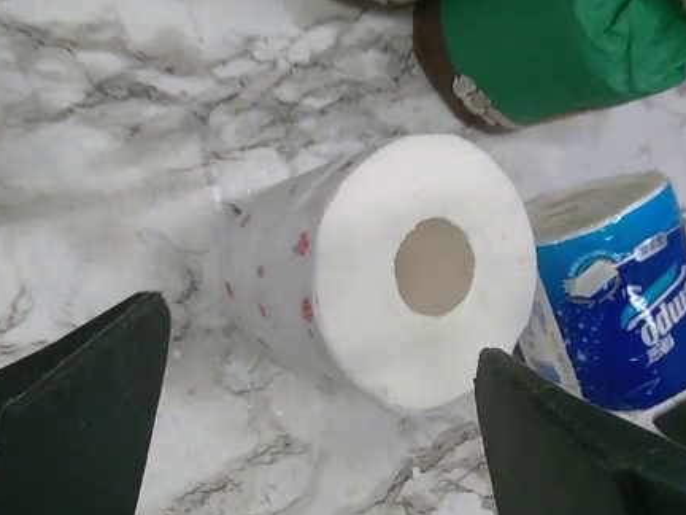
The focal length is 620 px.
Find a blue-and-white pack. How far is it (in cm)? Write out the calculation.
Pixel: (620, 333)
Edge pixels: (577, 188), (636, 409)
Size in pixels = sqrt((636 - 577)^2 + (409 - 188)^2) = 229 px
Physical size: about 13.2 cm
Depth = focal length * physical size / size in pixels = 620 * 13.2 / 229 = 35.7 cm
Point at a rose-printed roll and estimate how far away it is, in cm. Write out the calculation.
Pixel: (373, 285)
Edge pixels: (341, 161), (427, 407)
Size in pixels = sqrt((427 - 341)^2 + (407 - 161)^2) = 261 px
Physical size: about 10.2 cm
Depth = focal length * physical size / size in pixels = 620 * 10.2 / 261 = 24.2 cm
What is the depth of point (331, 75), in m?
0.353
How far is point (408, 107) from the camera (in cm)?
37.7
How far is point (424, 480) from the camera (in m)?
0.385
